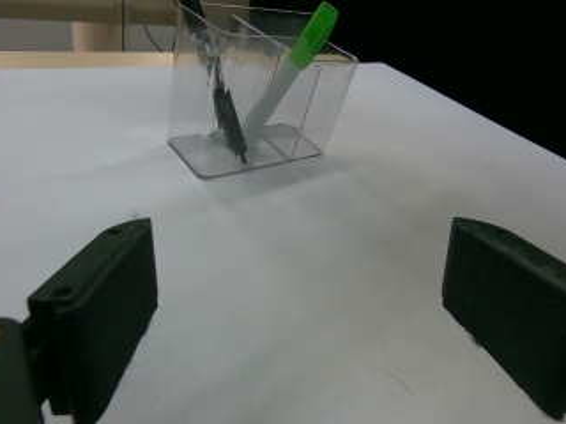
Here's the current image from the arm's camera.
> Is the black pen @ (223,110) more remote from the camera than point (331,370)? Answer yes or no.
Yes.
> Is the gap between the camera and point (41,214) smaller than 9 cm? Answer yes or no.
No.
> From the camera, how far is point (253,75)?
23.6 cm.
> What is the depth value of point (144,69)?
39.4 cm.
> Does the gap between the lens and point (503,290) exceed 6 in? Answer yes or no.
No.
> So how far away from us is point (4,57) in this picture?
38.3 cm.
